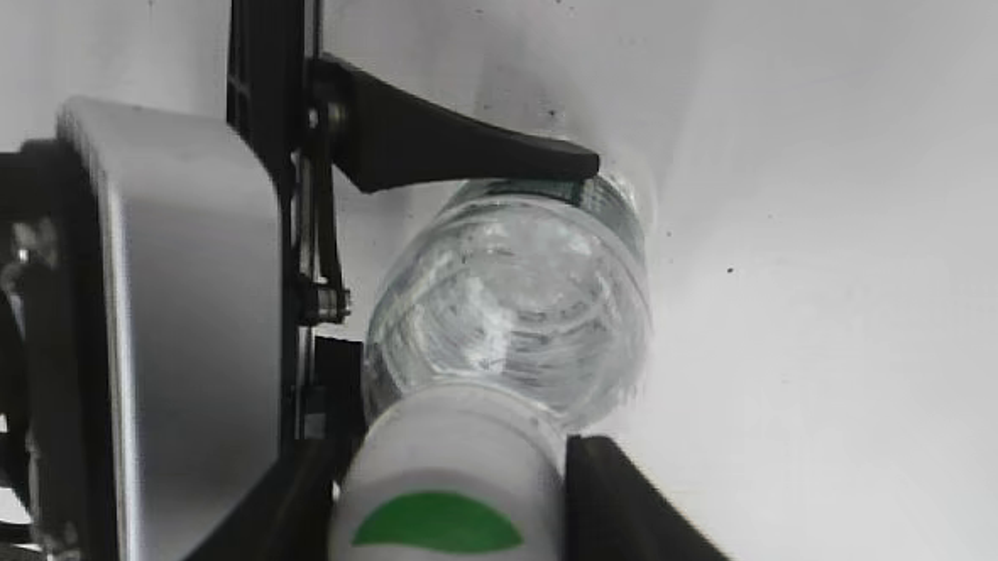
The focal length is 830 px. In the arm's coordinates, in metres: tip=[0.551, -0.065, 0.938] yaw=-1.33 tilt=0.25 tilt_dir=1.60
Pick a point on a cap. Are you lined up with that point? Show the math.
Cap: pixel (445, 538)
Where the gripper would land: (453, 501)
Offset right in the image ≈ 0.003 m
Offset up in the image ≈ 0.004 m
Image right, in the arm's axes = (cos(yaw), sin(yaw)) = (cos(-1.33), sin(-1.33)) = (0.238, -0.971)
Image up, in the arm's axes = (-sin(yaw), cos(yaw)) = (0.971, 0.238)
Move = offset right · image right + offset up · image up = 0.003 · (0.238, -0.971) + 0.004 · (0.971, 0.238) = (0.005, -0.002) m
New position = tip + move = (0.551, -0.065) + (0.005, -0.002) = (0.556, -0.067) m
Distance to move = √(0.005² + (-0.002)²) = 0.005 m
Lined up (within 0.02 m)? 0.005 < 0.02, so yes
